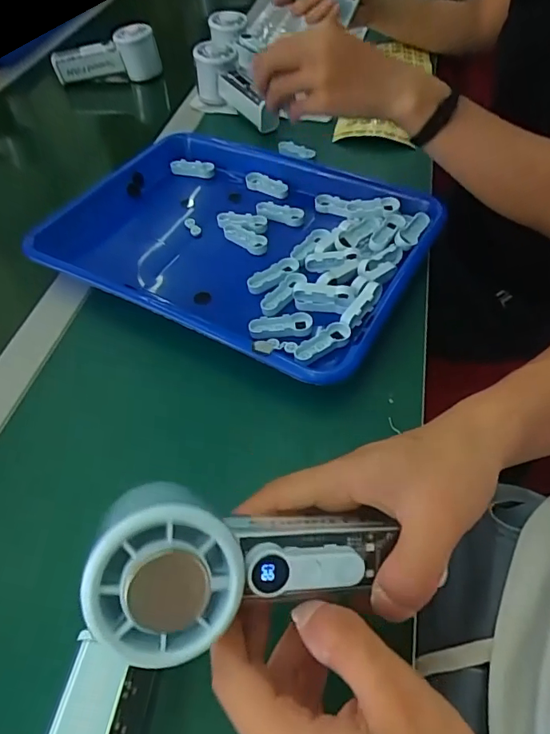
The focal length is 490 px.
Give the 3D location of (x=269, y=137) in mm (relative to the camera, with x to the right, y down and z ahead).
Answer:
(-7, -266, 564)

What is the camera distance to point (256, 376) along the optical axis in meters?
0.372

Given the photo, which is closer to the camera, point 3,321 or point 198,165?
point 198,165

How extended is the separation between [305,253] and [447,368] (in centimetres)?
39.4

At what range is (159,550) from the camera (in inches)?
6.94

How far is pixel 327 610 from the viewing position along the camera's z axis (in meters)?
0.194

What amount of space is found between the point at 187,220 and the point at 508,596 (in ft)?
1.343

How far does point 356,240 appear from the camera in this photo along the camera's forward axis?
0.434 m

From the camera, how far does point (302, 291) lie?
390 mm

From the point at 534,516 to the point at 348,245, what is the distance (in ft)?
0.865

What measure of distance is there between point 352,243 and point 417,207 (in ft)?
0.261

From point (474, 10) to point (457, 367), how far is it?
0.484 m

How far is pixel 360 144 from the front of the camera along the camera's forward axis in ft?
1.828

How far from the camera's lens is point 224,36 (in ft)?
1.957

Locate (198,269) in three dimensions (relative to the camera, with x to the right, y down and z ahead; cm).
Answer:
(-6.9, -8.9, 44.0)

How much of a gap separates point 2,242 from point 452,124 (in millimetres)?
997

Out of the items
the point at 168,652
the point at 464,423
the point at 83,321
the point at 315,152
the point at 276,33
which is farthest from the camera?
the point at 276,33

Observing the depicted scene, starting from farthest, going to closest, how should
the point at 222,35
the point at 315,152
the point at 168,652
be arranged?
the point at 222,35 > the point at 315,152 > the point at 168,652

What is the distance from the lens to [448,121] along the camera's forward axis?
1.311 feet

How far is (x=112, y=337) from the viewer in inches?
15.58

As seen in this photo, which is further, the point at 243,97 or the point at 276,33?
the point at 276,33

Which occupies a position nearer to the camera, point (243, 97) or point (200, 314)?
point (200, 314)

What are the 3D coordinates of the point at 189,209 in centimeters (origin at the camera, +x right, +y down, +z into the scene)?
(-8.5, -15.5, 48.0)
